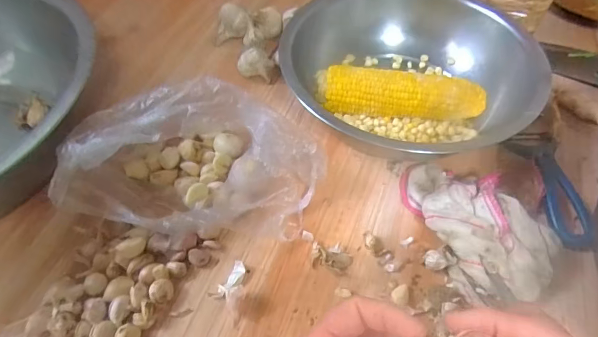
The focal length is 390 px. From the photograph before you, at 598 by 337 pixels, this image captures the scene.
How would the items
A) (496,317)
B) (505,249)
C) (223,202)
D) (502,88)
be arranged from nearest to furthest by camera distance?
(496,317) < (505,249) < (223,202) < (502,88)

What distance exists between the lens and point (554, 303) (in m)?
0.346

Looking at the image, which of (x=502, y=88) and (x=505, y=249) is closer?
(x=505, y=249)

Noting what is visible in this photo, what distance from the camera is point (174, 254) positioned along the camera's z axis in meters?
0.370

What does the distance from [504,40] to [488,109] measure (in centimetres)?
8.1

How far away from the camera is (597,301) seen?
13.62 inches

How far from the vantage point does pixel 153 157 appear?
417 millimetres

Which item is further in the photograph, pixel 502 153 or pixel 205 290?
pixel 502 153

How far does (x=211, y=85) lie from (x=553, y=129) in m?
0.385

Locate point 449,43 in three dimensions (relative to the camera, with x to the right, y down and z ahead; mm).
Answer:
(185, -153, 485)

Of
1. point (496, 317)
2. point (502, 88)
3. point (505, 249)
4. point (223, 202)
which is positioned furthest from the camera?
point (502, 88)

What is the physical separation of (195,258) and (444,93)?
308 mm

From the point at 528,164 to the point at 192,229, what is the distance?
0.351m

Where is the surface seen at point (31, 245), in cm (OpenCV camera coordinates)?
(-25.7, 7.4, 37.9)

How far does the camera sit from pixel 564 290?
1.157 feet

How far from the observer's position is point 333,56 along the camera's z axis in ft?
1.551

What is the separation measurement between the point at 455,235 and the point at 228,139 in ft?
0.809

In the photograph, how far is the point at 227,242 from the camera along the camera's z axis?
37.9 cm

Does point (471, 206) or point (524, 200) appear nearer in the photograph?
point (471, 206)

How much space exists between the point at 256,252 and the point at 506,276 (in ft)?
0.721

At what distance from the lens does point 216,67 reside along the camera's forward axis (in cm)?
52.2

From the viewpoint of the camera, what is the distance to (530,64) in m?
0.413

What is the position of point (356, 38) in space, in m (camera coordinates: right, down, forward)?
(0.068, -0.154, 0.469)
